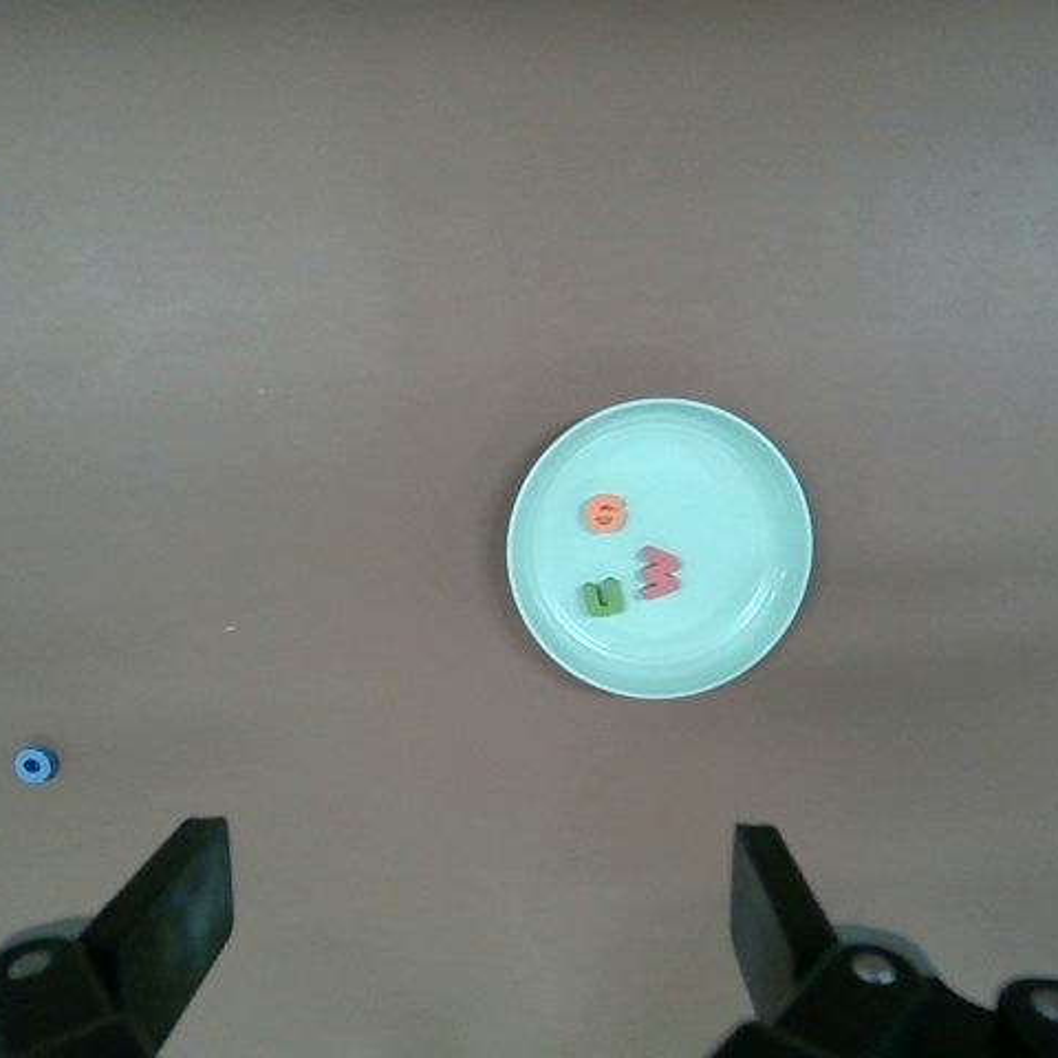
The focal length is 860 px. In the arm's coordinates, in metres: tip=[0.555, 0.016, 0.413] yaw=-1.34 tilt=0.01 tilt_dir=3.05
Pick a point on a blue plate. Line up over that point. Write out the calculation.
Blue plate: at (679, 479)
Going straight down, the gripper lands at: (526, 544)
Offset right in the image ≈ 0.103 m
Offset up in the image ≈ 0.041 m
Image right, in the arm's axes = (cos(yaw), sin(yaw)) = (cos(-1.34), sin(-1.34)) = (0.229, -0.973)
Image up, in the arm's axes = (-sin(yaw), cos(yaw)) = (0.973, 0.229)
Move = offset right × image right + offset up × image up = 0.103 × (0.229, -0.973) + 0.041 × (0.973, 0.229) = (0.063, -0.091) m
New position = tip + move = (0.555, 0.016) + (0.063, -0.091) = (0.618, -0.075) m
Distance to move = √(0.063² + (-0.091)²) = 0.111 m
Already lined up (within 0.02 m)? 0.111 ≥ 0.02, so no
